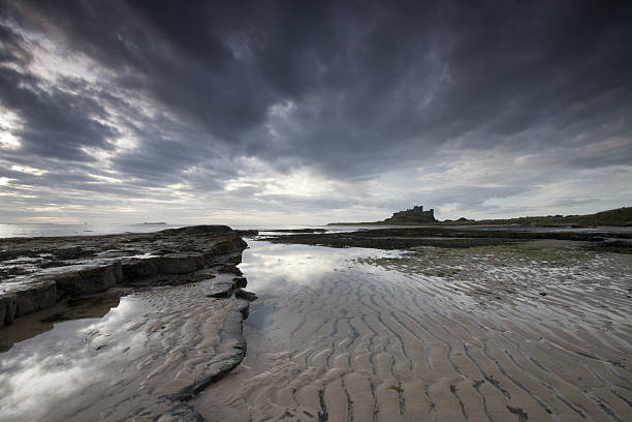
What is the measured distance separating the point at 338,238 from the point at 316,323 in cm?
2746

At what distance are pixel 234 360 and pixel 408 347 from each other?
9.34 ft

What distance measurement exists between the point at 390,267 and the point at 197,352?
926 cm

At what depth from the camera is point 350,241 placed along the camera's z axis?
90.0 ft

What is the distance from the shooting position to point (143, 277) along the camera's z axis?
8781mm

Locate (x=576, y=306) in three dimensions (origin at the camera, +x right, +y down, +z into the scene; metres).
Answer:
(6.16, 2.26, 5.68)

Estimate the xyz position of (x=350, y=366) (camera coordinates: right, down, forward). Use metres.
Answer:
(0.51, 2.31, 3.57)

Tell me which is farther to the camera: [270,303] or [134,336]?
[270,303]

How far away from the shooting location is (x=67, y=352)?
3787 mm

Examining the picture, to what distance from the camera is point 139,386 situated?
297 centimetres

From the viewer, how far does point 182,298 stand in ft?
21.6

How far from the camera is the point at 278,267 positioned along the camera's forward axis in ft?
40.3

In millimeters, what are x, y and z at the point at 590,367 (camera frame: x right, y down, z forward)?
(3798, 2167, 3326)

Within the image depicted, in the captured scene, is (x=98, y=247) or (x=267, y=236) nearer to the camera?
(x=98, y=247)

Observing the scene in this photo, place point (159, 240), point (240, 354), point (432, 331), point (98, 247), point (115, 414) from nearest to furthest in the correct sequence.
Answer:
1. point (115, 414)
2. point (240, 354)
3. point (432, 331)
4. point (98, 247)
5. point (159, 240)

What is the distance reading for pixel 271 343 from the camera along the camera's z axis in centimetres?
439

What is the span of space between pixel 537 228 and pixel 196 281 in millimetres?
63750

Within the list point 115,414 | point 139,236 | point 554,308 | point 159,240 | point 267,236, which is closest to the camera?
point 115,414

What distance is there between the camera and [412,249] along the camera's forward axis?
1859 cm

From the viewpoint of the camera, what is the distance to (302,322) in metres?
5.40

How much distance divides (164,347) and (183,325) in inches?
34.7

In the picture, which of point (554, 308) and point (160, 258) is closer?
point (554, 308)

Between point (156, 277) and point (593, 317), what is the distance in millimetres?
12468
